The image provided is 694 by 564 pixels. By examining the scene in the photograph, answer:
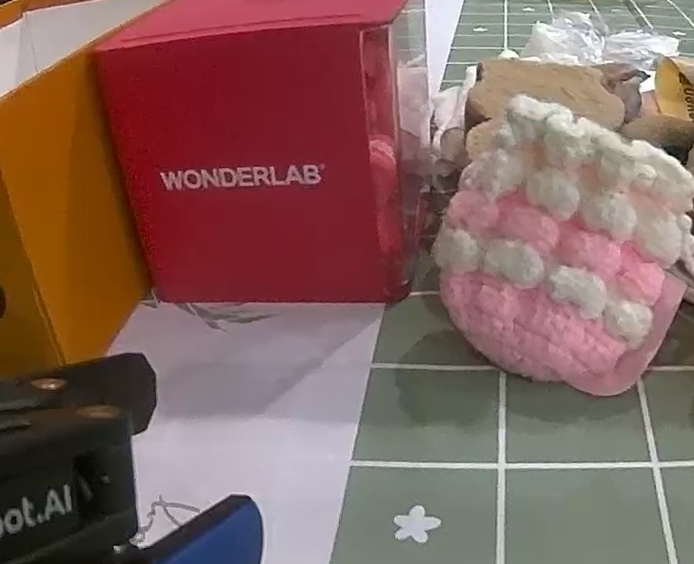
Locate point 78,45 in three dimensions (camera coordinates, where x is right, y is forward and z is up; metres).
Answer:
(-0.211, 0.498, 0.180)

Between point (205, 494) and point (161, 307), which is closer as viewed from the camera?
point (205, 494)

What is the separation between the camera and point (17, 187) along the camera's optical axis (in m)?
0.228

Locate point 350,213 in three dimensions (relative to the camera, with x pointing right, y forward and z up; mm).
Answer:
(1, 276, 26)

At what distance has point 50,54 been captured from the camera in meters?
0.506

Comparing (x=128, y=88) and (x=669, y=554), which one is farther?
(x=128, y=88)

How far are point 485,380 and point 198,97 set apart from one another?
0.489ft

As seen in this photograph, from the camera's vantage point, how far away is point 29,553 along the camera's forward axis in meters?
0.085

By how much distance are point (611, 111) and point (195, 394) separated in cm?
22.1

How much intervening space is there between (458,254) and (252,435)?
0.094m

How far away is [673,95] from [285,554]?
0.934ft

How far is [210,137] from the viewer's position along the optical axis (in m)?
0.267

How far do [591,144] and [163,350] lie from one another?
185mm

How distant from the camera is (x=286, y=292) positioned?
302mm

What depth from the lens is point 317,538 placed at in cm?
20.2

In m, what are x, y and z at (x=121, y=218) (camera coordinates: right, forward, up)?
(-0.098, 0.298, 0.028)

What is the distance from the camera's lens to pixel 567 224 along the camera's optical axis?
0.230 m

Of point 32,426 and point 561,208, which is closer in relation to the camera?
point 32,426

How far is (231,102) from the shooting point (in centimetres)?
25.7

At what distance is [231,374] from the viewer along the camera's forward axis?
27.1 centimetres

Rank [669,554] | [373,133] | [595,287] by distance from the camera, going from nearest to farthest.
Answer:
[669,554] → [595,287] → [373,133]

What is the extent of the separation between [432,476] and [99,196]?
0.173m

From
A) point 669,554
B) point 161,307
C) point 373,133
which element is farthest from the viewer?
point 161,307
